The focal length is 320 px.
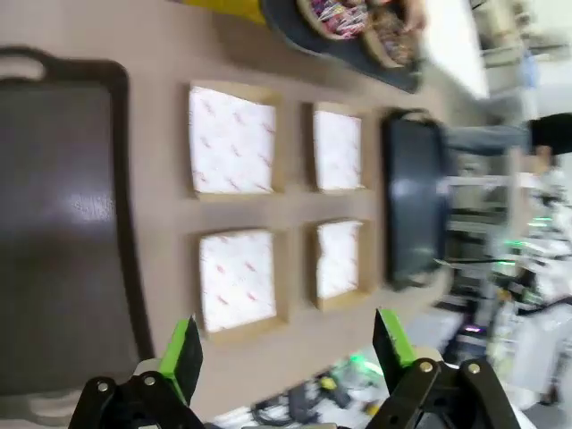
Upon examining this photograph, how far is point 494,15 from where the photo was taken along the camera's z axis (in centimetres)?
295.5

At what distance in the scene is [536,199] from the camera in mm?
2101

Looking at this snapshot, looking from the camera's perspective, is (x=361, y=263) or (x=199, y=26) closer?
(x=199, y=26)

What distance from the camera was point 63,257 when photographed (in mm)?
291

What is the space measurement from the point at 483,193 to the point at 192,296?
2.680 metres

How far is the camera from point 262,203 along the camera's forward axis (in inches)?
17.83

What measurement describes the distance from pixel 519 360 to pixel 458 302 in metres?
0.752

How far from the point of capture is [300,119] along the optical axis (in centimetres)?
48.7

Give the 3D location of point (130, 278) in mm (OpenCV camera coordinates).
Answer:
(-178, 69, 339)

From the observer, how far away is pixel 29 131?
0.255 meters

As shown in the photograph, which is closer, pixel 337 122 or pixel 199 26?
pixel 199 26

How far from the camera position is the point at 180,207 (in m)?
0.378

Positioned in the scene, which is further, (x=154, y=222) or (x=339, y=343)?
(x=339, y=343)

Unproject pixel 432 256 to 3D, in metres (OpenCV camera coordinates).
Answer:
(0.389, 0.101, 0.791)

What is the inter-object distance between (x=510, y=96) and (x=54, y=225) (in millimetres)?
4371

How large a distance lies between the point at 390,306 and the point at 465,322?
2016 millimetres

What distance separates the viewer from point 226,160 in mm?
411
